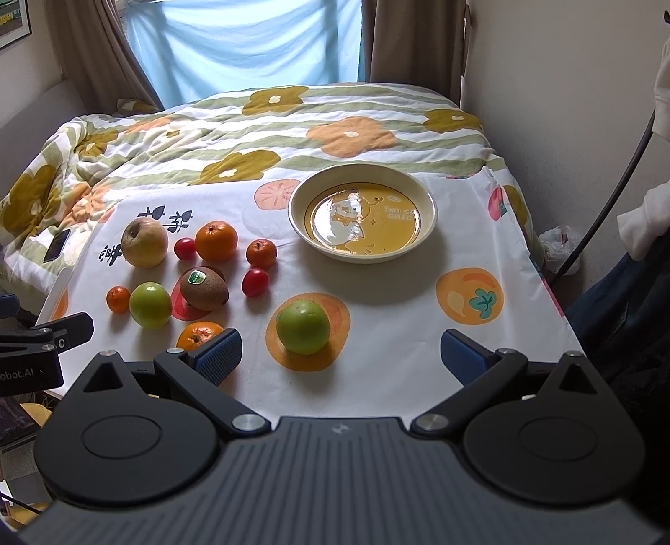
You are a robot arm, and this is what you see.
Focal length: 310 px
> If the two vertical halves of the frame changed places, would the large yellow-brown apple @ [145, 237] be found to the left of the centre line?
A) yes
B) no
B)
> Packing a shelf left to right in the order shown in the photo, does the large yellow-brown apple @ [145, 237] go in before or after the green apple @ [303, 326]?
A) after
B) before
B)
